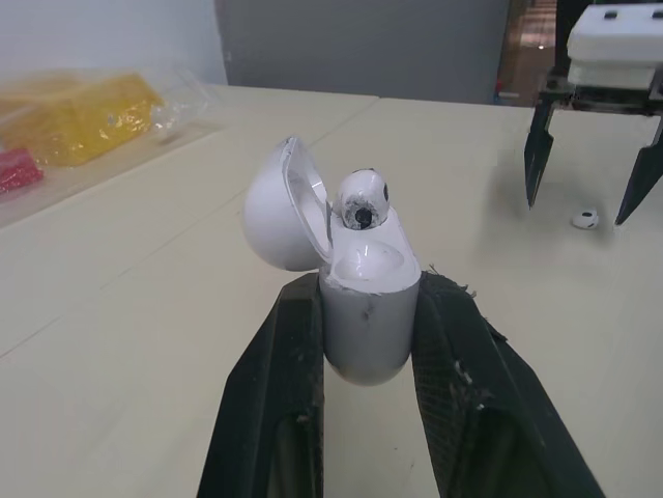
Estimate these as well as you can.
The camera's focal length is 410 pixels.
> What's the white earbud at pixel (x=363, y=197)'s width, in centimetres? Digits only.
1.1
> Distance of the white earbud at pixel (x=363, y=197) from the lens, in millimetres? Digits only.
84
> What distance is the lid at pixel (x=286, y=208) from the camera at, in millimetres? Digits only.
77
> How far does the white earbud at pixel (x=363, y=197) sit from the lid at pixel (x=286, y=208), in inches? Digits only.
0.7
